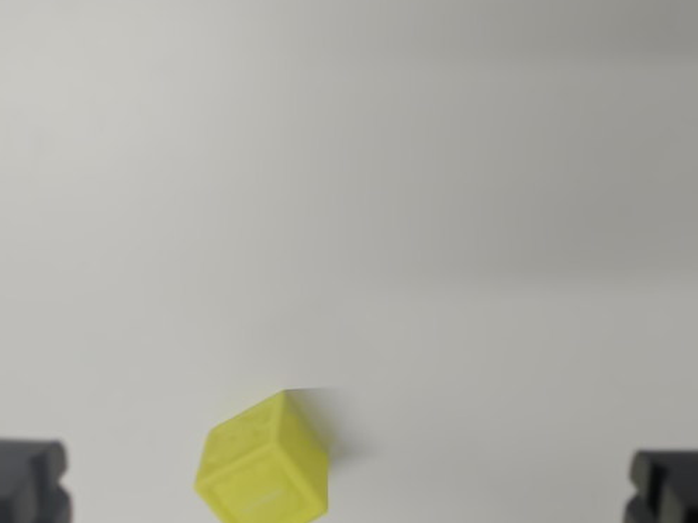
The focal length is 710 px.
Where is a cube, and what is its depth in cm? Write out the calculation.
Location: (262, 470)
Opposite edges: (209, 504), (320, 443)
Apparent size = √((320 - 209)² + (504 - 443)²) = 127 px
Physical size ≈ 7.3 cm
Distance = focal length · physical size / apparent size = 710 · 7.3 / 127 = 40.8 cm
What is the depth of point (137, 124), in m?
0.365
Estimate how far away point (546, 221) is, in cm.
39.5
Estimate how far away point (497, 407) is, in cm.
43.7
